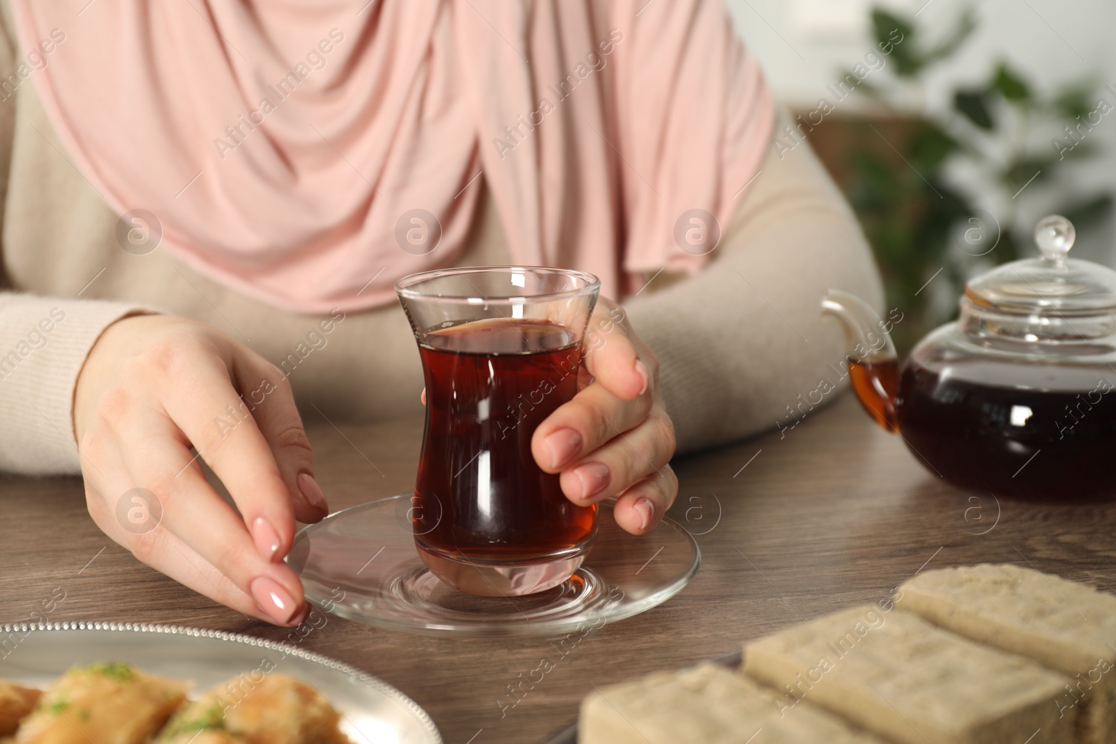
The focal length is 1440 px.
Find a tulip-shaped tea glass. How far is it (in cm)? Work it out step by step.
Location: (494, 423)
Edges: (496, 267), (496, 595)
Size in the image = 595 - 267 = 328 px
True size ≈ 9.1 cm
Depth = focal length * true size / size in the image = 1440 * 9.1 / 328 = 40.0 cm
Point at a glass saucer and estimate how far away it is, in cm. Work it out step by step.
Location: (421, 602)
Edges: (287, 561), (685, 581)
Size in the image = sqrt((685 - 287)^2 + (581 - 561)^2) = 399 px
True size ≈ 11.2 cm
Depth = focal length * true size / size in the image = 1440 * 11.2 / 399 = 40.4 cm
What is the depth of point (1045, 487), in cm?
47.5
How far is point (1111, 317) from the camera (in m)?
0.477
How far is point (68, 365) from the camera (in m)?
0.476
